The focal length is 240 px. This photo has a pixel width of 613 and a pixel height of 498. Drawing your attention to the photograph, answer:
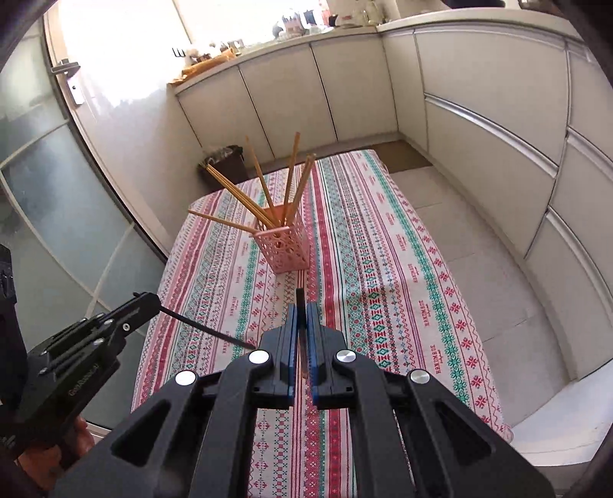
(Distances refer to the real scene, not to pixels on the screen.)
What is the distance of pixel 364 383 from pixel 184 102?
1.506m

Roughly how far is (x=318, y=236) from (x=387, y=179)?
24.0cm

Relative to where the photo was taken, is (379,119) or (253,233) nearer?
(253,233)

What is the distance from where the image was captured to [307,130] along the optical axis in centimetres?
125.5

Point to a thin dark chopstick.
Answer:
(207, 328)

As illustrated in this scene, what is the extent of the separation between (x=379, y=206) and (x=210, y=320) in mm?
408

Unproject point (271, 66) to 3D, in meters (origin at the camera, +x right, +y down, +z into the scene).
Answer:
(-0.162, -0.995, 0.959)

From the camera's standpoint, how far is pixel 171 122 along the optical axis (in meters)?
0.951

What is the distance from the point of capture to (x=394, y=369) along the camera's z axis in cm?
26.1

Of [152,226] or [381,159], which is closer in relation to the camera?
[152,226]

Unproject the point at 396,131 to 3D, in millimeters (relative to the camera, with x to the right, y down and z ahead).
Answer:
(597, -776, 1267)

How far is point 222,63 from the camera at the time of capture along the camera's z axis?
0.900 meters

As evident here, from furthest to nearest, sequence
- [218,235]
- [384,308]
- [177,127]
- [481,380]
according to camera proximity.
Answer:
[177,127], [218,235], [384,308], [481,380]

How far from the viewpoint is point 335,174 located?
0.604 meters

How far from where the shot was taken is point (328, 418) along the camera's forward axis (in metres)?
0.240

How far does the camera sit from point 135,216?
1.731 feet

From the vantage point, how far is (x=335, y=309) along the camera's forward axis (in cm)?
34.6

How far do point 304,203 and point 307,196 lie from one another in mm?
30
